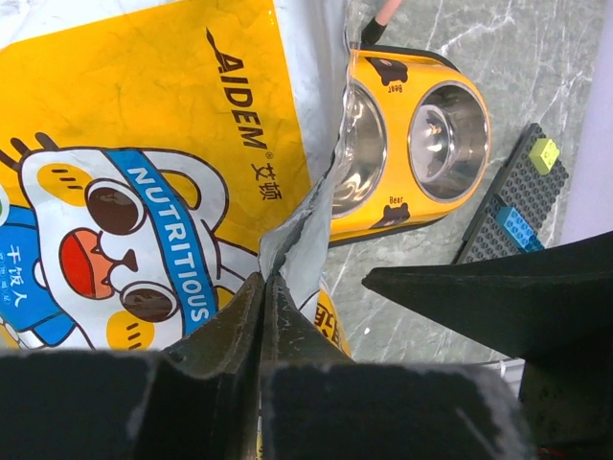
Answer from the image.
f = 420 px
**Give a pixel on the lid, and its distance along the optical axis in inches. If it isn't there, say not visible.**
not visible

